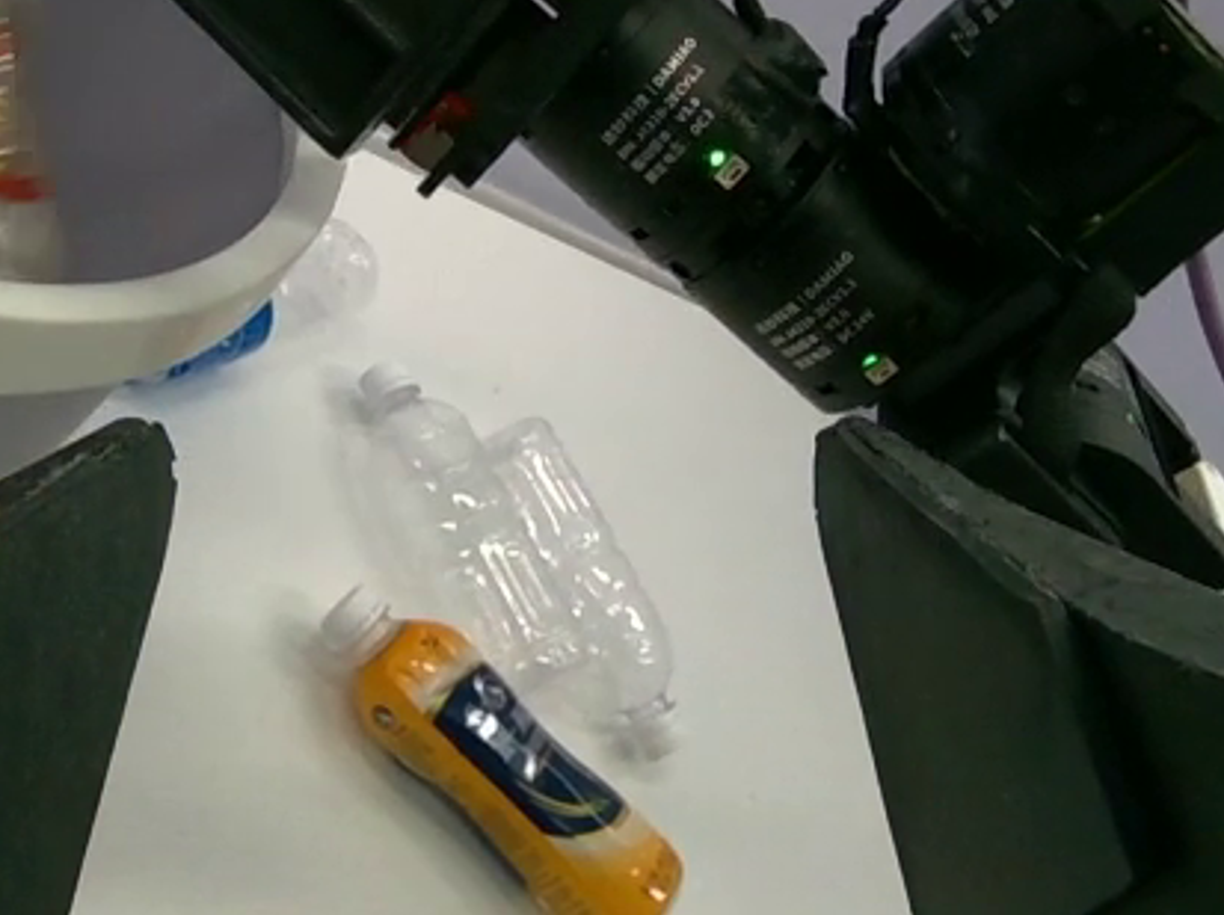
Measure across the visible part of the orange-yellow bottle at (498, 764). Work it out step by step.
True size ~ 5.4 cm
Edge pixels: (457, 806), (538, 724)
Size in pixels = sqrt((538 - 457)**2 + (806 - 724)**2) = 115 px
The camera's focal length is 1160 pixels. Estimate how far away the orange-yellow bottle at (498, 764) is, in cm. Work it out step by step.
Distance = focal length * true size / size in pixels = 1160 * 5.4 / 115 = 54.5 cm
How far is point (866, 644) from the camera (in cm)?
12.7
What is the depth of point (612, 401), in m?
0.880
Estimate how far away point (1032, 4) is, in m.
0.228
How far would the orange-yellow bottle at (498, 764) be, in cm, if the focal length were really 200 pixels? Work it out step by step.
Distance = focal length * true size / size in pixels = 200 * 5.4 / 115 = 9.4 cm
